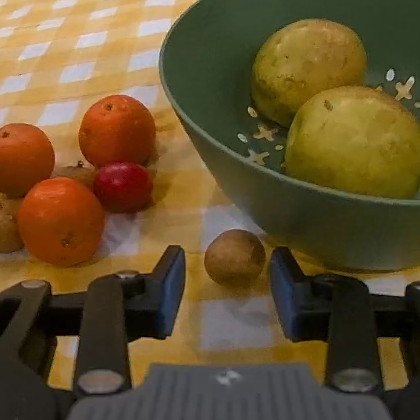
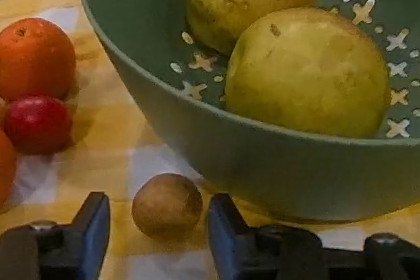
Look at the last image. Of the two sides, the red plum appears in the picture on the left.
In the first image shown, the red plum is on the left.
